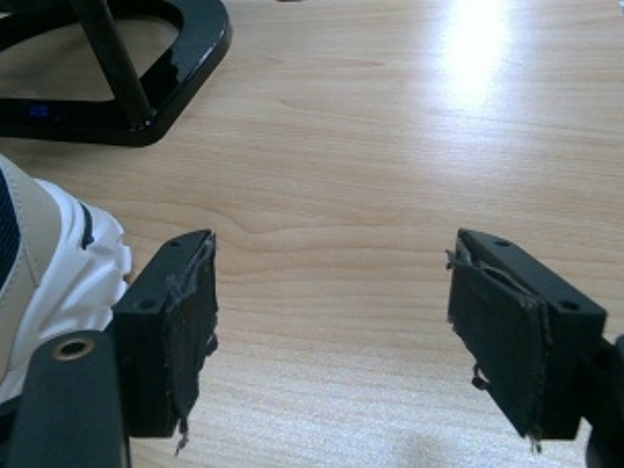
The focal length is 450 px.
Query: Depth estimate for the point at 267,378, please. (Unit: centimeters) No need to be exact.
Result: 16 centimeters
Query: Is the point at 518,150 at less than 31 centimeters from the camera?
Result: Yes
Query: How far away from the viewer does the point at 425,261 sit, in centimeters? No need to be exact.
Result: 19 centimeters
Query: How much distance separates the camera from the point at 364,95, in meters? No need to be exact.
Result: 0.28 meters
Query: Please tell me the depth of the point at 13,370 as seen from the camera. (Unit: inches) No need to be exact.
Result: 6 inches
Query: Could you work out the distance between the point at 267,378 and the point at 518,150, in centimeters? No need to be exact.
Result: 17 centimeters
